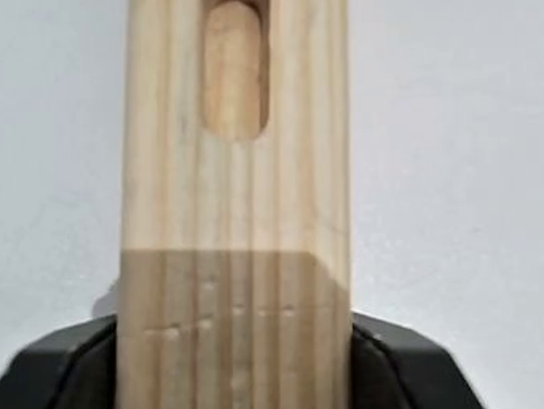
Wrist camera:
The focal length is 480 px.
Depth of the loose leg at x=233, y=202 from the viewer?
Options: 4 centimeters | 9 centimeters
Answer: 9 centimeters
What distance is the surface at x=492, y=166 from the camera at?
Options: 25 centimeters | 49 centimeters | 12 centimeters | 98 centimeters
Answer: 12 centimeters
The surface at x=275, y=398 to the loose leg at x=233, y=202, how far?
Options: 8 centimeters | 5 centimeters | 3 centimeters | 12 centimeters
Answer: 3 centimeters
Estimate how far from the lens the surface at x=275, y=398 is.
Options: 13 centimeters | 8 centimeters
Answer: 8 centimeters
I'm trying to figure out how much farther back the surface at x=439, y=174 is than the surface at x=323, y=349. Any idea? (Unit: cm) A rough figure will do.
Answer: 4 centimeters
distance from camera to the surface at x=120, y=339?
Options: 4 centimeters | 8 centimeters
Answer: 8 centimeters
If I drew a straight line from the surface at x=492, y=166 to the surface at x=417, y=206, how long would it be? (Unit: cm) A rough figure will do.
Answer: 2 centimeters
